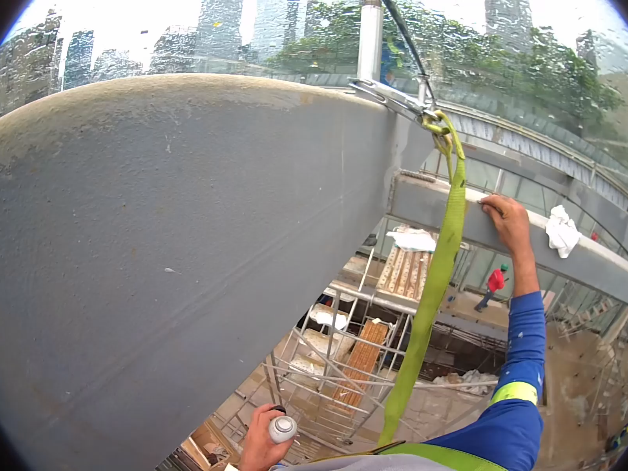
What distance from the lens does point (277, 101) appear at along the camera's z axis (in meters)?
0.139

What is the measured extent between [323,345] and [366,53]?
264.1 centimetres

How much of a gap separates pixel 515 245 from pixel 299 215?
408mm

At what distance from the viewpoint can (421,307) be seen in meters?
0.425

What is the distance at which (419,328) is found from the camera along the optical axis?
1.403 ft

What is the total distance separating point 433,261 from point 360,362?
3.213m

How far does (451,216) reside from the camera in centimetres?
33.6

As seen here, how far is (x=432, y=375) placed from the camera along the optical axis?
685.0cm

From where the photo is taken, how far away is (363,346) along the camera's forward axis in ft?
10.884

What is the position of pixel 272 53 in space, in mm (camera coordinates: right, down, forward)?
(-236, -996, 1036)

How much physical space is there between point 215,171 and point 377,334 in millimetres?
3757

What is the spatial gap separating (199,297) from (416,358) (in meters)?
0.503

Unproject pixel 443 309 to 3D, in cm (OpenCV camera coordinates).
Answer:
(326.8, 186.7, 529.4)

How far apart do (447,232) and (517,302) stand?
0.700ft

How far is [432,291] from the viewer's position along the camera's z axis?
402mm

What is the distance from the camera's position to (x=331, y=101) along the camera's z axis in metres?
0.198

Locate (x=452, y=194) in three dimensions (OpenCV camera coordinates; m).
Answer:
(0.213, -0.063, 0.325)

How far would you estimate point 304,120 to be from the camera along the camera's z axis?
17.1 centimetres
